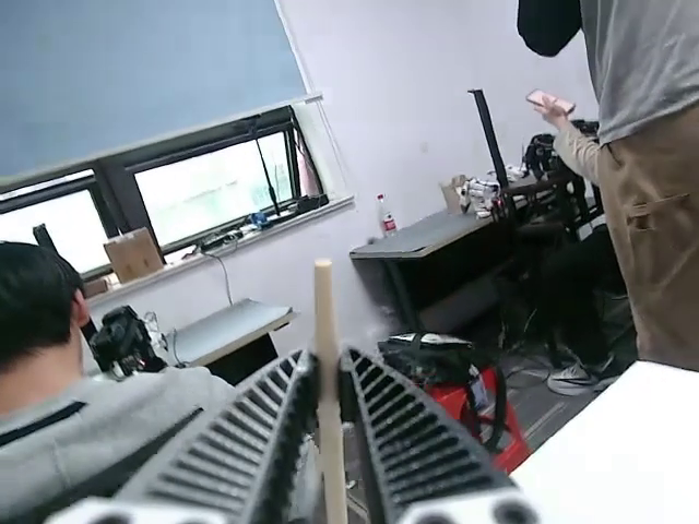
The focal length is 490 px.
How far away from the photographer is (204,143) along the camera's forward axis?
2.221 metres

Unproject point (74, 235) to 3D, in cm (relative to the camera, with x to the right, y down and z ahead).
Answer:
(-109.5, -11.1, 197.4)

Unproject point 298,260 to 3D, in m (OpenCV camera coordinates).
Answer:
(-0.231, -0.013, 2.238)

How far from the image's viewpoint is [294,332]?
7.287 feet

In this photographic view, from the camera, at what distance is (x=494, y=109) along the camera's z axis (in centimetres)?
283.2

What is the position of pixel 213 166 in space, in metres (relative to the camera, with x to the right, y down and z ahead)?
(-0.623, -0.443, 2.262)

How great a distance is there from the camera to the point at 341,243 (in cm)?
233.8

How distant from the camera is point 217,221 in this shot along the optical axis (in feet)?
7.526

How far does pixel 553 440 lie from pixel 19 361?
629mm

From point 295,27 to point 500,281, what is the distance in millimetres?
1587

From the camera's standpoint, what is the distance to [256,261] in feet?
7.055

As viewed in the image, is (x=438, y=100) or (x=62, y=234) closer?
(x=62, y=234)

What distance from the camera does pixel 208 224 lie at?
7.461 ft

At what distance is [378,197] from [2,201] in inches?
62.46

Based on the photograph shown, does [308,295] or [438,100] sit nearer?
[308,295]

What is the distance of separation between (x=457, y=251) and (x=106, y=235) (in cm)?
160.1

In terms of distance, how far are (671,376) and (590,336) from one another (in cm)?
143.2

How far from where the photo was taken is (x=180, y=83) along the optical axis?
2.046 m

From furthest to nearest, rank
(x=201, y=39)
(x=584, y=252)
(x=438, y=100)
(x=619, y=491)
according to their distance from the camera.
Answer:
1. (x=438, y=100)
2. (x=201, y=39)
3. (x=584, y=252)
4. (x=619, y=491)

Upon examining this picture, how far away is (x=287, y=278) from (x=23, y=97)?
1208mm

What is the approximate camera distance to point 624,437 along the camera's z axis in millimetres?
532

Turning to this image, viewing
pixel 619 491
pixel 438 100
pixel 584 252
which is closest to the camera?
pixel 619 491

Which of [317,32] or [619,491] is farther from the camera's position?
[317,32]
